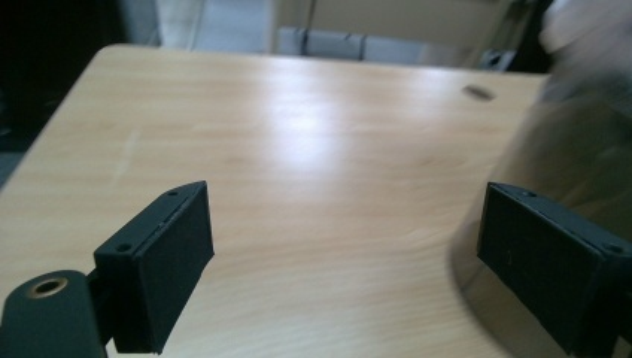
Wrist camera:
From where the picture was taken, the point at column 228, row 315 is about 7.7 in away.
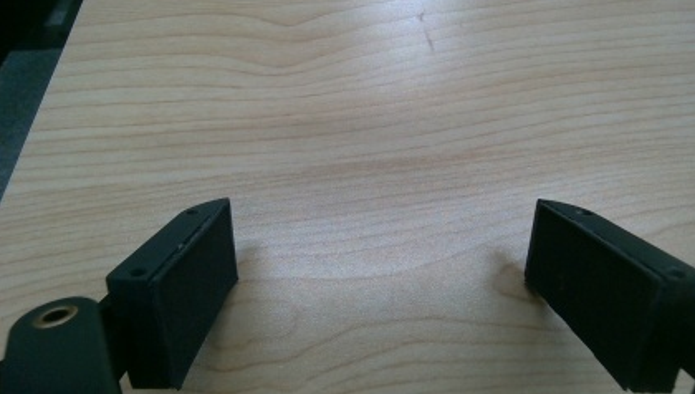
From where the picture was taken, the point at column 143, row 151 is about 4.8 in away.
